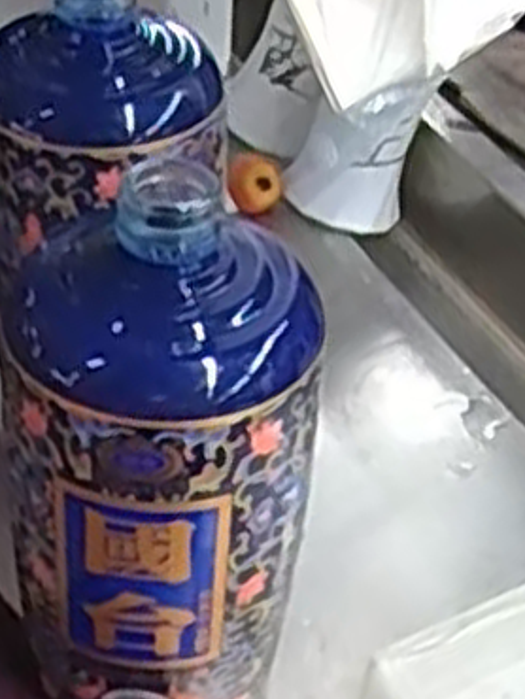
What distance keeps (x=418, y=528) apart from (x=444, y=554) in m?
0.015

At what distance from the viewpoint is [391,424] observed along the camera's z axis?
0.539 meters

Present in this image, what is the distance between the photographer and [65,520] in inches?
13.25

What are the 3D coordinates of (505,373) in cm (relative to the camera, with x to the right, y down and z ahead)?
(11.2, 1.1, 59.9)

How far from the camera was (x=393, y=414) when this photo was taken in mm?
543

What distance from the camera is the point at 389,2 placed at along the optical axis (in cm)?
41.3

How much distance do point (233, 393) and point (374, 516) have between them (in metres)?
0.201

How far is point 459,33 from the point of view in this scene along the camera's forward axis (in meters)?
0.461

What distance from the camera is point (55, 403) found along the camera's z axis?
315mm

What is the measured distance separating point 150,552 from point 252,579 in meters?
0.036

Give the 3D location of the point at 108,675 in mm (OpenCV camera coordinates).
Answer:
(-43, 91, 373)

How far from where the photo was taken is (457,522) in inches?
20.17

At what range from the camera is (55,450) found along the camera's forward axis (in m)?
0.323

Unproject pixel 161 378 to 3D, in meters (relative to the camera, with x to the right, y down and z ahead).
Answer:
(-0.025, 0.007, 0.323)

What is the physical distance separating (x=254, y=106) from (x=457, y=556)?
27.4 cm

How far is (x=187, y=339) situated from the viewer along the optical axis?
0.321 metres

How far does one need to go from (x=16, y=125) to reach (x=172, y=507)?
0.150 meters
